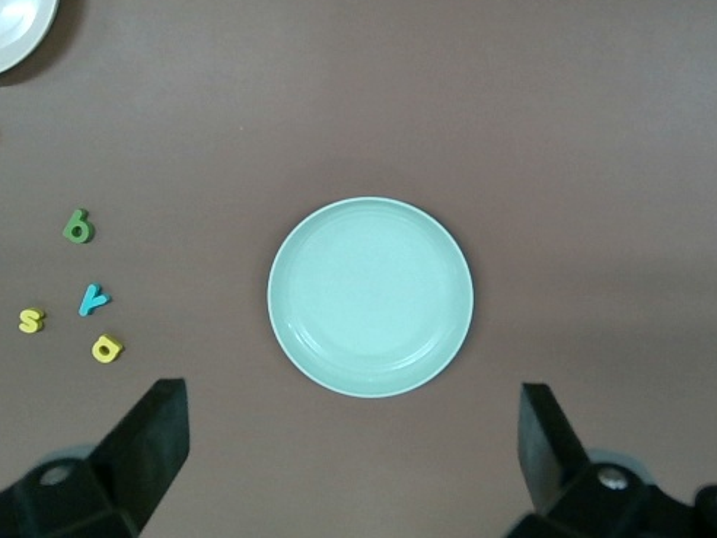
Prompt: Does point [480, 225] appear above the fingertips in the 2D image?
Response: Yes.

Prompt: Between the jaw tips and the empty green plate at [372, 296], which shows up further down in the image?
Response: The jaw tips are further down in the image.

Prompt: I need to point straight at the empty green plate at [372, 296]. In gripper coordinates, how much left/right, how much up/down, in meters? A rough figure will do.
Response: Move 0.01 meters to the left and 0.09 meters down.

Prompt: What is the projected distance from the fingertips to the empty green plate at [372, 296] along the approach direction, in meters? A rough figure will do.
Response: Roughly 0.39 meters ahead of the tips.

